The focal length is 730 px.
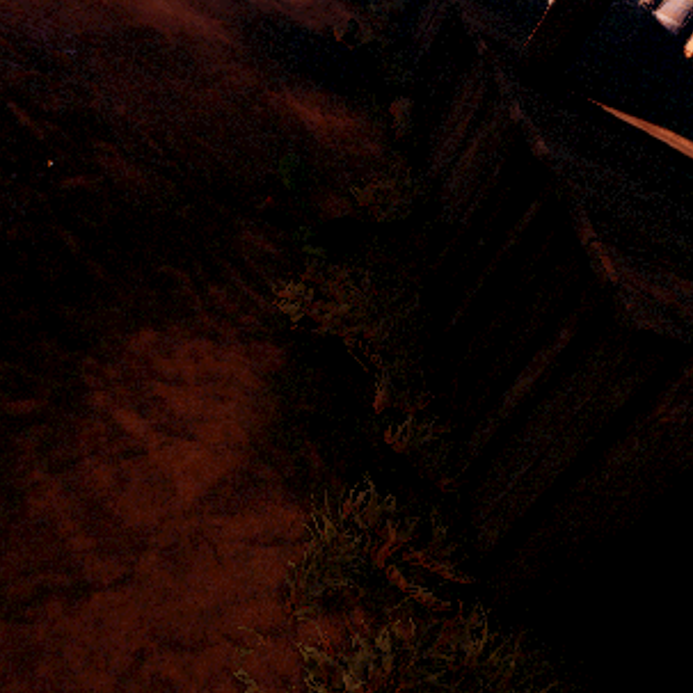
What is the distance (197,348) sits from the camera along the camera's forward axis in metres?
2.55

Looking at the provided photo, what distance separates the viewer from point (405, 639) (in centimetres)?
199

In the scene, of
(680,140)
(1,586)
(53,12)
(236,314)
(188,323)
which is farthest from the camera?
(680,140)

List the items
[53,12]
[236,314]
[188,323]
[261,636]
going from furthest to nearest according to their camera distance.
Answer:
[53,12], [236,314], [188,323], [261,636]

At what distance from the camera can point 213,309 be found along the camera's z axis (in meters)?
2.77

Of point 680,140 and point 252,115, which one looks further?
point 680,140

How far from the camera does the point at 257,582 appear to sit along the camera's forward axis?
6.45 ft

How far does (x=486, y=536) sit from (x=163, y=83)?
332 cm

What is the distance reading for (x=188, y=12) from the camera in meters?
5.70

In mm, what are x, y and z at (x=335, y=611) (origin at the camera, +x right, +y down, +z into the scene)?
(-41, 697, 2038)

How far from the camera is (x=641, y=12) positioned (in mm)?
10953

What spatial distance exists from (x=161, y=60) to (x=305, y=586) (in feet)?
12.4

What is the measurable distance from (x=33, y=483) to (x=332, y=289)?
1708 mm

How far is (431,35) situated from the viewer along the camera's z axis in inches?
285

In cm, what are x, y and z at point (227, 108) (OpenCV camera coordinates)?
(-76, -152, 446)

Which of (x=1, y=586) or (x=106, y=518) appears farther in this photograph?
(x=106, y=518)

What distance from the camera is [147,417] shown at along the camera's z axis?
7.20 feet

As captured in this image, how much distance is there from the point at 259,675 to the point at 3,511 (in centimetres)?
72

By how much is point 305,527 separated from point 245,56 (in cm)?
438

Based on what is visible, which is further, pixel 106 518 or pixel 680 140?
pixel 680 140

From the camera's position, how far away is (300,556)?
82.0 inches

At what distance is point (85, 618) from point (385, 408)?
4.63 feet

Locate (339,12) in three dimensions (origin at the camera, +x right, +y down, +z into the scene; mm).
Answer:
(-104, -4154, 8710)
